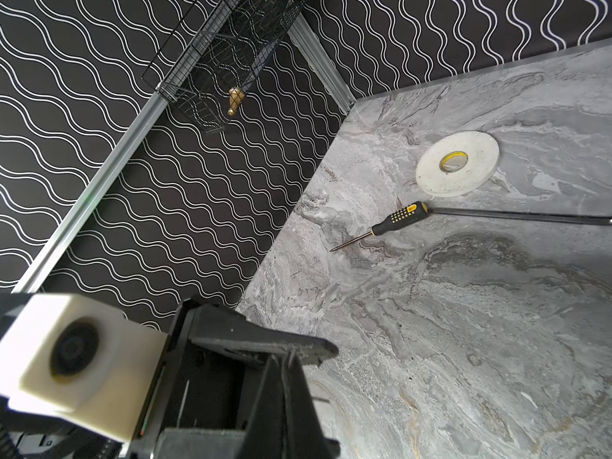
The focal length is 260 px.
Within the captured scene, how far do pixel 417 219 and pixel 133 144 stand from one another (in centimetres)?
53.4

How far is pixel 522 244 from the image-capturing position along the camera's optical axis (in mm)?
344

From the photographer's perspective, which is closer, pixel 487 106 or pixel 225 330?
pixel 225 330

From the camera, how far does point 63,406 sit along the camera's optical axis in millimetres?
89

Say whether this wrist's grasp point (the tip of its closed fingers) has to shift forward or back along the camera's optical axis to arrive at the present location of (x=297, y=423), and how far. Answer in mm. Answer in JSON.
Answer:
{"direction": "back", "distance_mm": 31}

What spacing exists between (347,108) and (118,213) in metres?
0.68

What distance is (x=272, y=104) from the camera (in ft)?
2.19

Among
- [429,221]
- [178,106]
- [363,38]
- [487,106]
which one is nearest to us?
[429,221]

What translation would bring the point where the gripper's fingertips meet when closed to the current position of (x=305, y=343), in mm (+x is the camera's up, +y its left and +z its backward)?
(-1, -9, -26)

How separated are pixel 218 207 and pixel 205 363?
525 millimetres

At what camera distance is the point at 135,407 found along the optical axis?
12.0cm

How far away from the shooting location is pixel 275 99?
673 millimetres

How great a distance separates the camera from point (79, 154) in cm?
43.6

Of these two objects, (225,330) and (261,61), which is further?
(261,61)

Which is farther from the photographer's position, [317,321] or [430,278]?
[317,321]

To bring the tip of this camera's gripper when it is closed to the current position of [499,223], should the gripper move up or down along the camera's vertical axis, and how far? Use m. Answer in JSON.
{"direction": "up", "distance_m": 0.056}

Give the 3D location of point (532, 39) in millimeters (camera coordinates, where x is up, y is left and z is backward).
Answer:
(304, -383, -468)

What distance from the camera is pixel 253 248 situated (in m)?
0.71

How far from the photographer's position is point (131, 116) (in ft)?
1.55

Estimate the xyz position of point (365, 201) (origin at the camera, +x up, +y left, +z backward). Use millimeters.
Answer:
(54, -120, -543)

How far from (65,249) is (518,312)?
2.268 feet

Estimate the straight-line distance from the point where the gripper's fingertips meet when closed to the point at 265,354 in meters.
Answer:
0.05

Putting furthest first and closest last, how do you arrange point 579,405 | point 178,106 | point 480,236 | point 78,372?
point 178,106, point 480,236, point 579,405, point 78,372

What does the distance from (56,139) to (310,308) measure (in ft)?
1.77

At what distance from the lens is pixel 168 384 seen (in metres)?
0.13

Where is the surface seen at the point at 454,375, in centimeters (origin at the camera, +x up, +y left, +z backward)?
(-16.0, -17.2, -32.2)

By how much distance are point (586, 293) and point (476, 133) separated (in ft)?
0.85
